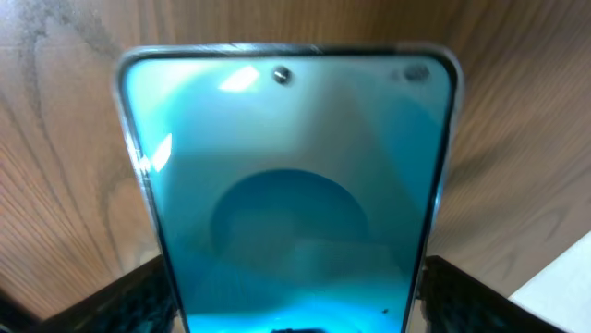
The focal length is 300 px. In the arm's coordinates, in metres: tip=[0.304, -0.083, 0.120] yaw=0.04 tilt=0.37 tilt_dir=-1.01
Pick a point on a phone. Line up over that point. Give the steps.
Phone: at (288, 137)
Going straight down, the gripper lands at: (295, 273)
Offset right in the image ≈ 0.001 m
Offset up in the image ≈ 0.045 m
Image right, in the arm's axes = (cos(yaw), sin(yaw)) = (cos(0.04), sin(0.04)) = (0.999, 0.040)
Image up, in the arm's axes = (-sin(yaw), cos(yaw)) = (-0.040, 0.999)
Move = offset right · image right + offset up · image up = 0.001 · (0.999, 0.040) + 0.045 · (-0.040, 0.999) = (-0.001, 0.045) m
New position = tip + move = (0.304, -0.083) + (-0.001, 0.045) = (0.303, -0.038) m
Distance to move = √((-0.001)² + 0.045²) = 0.045 m
Already lined up (within 0.02 m)? 0.045 ≥ 0.02, so no
